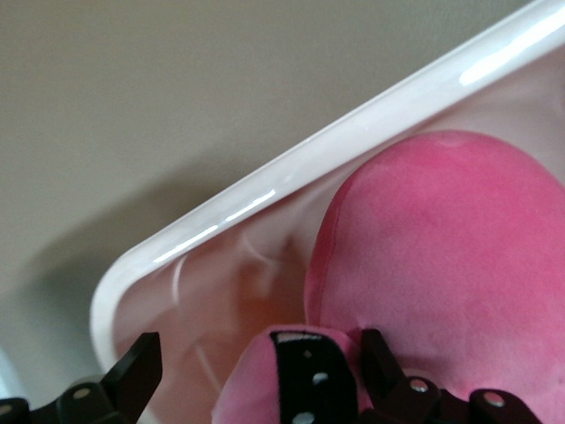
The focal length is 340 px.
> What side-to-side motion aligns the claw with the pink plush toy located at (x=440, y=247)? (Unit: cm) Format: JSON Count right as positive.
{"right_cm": 7.7}
